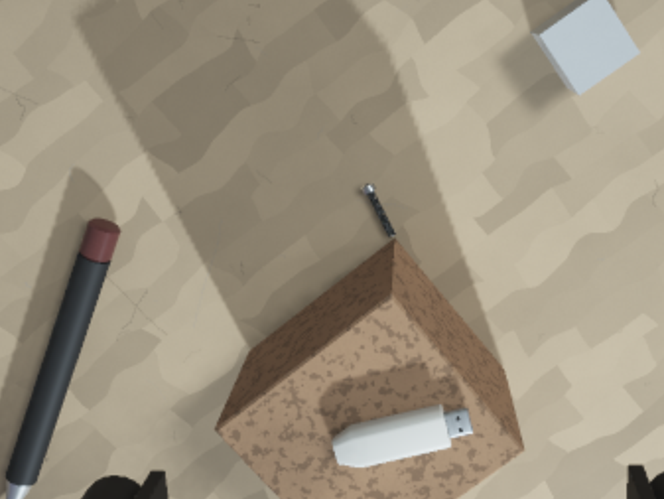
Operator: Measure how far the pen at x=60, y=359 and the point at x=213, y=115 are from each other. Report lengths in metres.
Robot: About 0.099 m
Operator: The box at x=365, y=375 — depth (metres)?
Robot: About 0.269 m
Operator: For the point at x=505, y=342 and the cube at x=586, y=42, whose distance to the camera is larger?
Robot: The point at x=505, y=342
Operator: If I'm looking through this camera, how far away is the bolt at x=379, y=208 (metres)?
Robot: About 0.317 m
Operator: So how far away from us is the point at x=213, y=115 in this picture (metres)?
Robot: About 0.317 m
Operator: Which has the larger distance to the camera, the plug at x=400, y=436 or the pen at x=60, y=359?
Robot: The pen
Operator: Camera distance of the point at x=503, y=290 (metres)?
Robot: About 0.325 m
